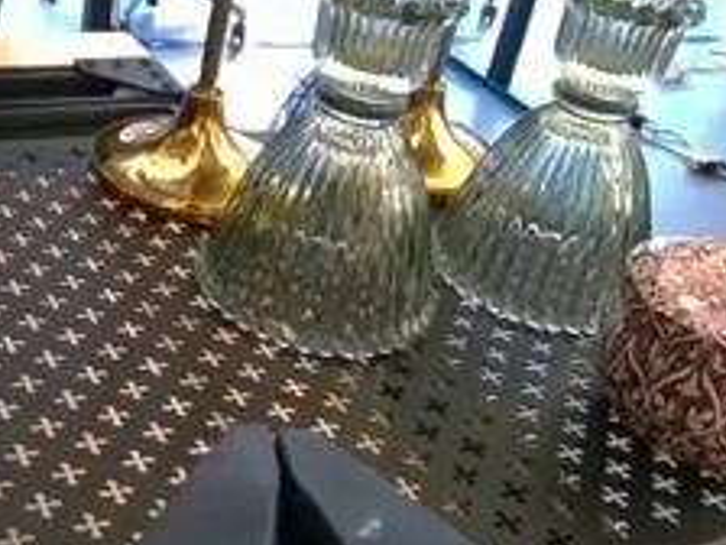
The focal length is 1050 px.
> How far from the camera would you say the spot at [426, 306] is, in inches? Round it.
around 12 inches
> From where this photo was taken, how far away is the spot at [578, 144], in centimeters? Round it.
around 32 centimeters
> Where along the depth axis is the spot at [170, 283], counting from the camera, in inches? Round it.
around 12 inches
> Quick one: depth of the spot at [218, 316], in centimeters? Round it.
around 29 centimeters
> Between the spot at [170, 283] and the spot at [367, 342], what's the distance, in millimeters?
around 58 millimeters
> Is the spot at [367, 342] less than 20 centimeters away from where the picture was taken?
no
